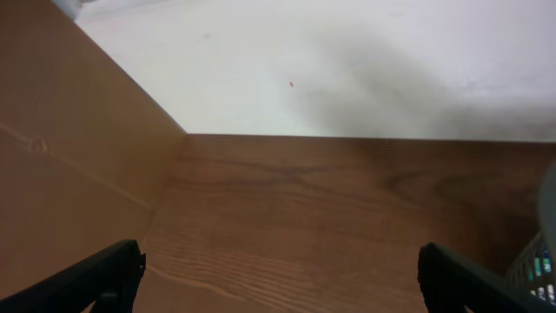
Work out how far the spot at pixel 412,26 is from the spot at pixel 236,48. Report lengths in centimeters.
approx. 26.1 centimeters

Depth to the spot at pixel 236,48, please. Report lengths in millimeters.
approx. 461 millimeters

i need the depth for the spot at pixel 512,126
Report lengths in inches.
approx. 18.2 inches

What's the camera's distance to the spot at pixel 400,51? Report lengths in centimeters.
approx. 39.1 centimeters

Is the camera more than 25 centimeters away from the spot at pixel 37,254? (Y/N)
Y

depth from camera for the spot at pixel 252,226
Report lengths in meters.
approx. 0.580 meters

